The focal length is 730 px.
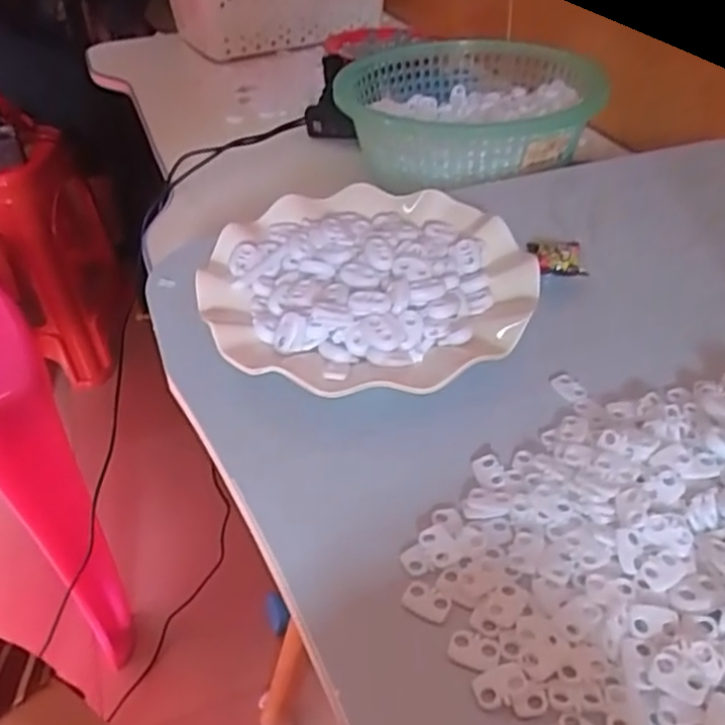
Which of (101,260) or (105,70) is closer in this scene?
(105,70)

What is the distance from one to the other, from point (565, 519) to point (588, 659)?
0.059m

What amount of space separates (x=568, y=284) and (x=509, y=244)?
0.045 meters

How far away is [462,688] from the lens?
9.97 inches

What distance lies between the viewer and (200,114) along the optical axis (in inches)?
36.05

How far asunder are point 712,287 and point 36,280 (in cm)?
130.9

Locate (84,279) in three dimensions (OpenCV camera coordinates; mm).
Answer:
(-608, -182, 1596)

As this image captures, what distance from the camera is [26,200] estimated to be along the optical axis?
1.381 metres

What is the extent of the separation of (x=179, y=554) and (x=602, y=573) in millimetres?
1467

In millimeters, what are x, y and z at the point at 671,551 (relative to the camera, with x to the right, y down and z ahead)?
(120, 73, 282)

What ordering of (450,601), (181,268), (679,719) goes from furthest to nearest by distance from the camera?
(181,268), (450,601), (679,719)

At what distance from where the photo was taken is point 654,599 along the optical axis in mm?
269

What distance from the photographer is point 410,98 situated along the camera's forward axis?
0.728 m

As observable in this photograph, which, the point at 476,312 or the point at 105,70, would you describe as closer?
the point at 476,312

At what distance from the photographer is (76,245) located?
156.9 cm

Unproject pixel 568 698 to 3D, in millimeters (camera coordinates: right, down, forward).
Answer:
(69, 113, 245)

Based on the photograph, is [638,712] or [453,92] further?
[453,92]

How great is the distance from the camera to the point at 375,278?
38.6cm

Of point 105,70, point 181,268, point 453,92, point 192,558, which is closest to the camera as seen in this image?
point 181,268

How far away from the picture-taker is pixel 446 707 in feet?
0.825

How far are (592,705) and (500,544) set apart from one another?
68 mm

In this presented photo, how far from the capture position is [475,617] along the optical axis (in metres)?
0.271

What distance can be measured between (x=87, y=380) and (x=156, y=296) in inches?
46.43
